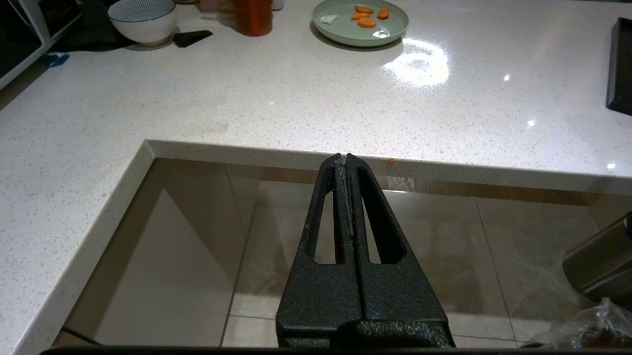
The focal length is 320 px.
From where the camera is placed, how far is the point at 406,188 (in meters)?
1.517

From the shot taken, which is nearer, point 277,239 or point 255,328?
point 255,328

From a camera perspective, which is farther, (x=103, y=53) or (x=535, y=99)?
(x=103, y=53)

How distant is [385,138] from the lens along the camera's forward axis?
47.0 centimetres

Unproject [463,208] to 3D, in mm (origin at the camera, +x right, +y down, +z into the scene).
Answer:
(665, 124, 1449)

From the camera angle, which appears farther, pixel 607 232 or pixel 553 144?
pixel 607 232

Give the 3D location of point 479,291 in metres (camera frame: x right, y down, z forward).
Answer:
(0.616, 0.415, 1.203)

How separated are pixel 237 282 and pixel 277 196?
42.3cm

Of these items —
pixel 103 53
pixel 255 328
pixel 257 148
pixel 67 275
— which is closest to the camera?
pixel 67 275

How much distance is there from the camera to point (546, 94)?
1.816 ft

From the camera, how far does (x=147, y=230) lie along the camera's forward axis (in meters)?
0.505

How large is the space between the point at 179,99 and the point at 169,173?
13.0cm

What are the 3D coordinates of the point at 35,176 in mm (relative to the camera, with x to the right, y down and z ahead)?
(-354, -5, 407)

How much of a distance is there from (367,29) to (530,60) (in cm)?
32.5

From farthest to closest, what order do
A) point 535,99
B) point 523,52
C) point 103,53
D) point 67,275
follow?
point 523,52
point 103,53
point 535,99
point 67,275

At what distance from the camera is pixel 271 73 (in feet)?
1.853

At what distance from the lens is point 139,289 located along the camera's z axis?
0.501m

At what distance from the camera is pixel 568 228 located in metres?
1.387

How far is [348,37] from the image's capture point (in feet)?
1.989

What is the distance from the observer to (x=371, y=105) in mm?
517

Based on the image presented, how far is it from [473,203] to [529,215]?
242 mm

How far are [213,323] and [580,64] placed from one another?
41.14 inches

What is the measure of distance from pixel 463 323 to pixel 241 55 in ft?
3.678
